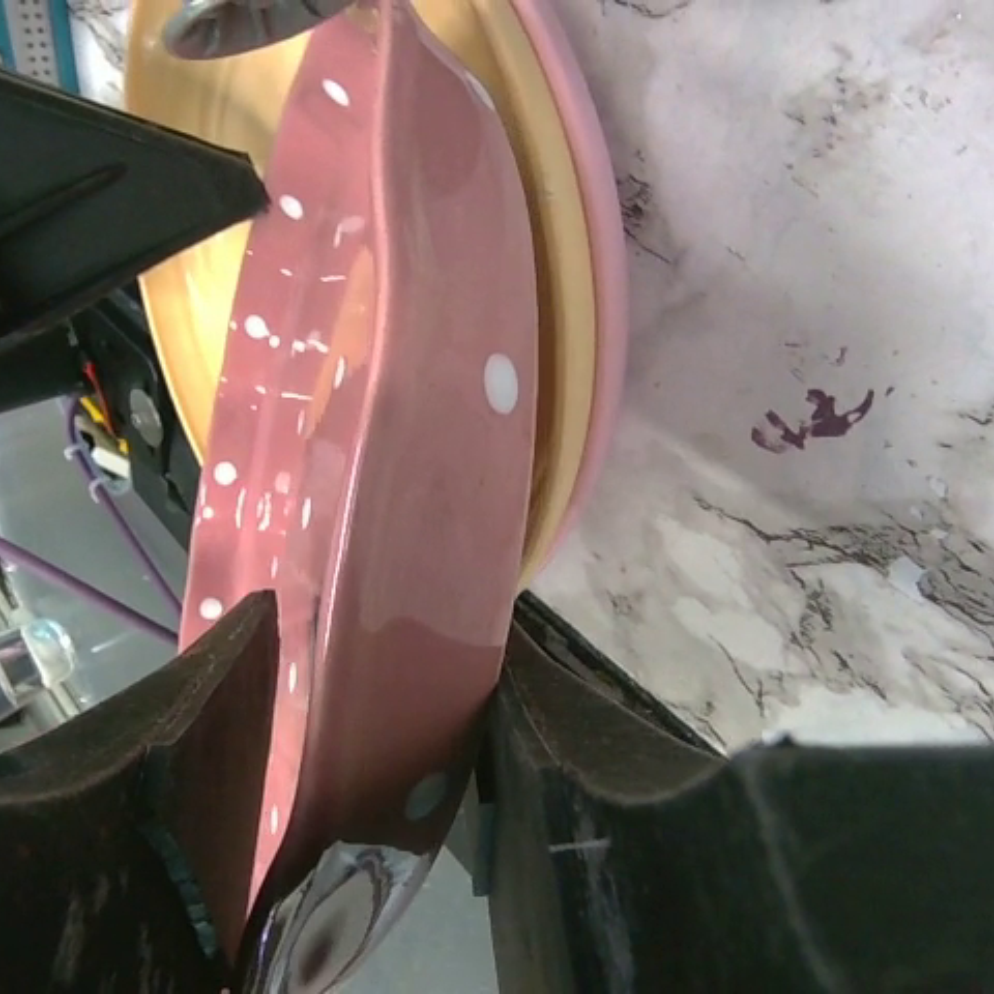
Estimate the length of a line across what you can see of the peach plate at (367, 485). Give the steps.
Real size ≈ 11.0 cm
Opposite edges: (304, 865), (440, 46)
Apparent size = √((440 − 304)² + (865 − 46)²) = 830 px
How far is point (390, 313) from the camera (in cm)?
9.5
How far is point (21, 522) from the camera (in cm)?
74.7
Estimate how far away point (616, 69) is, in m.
0.160
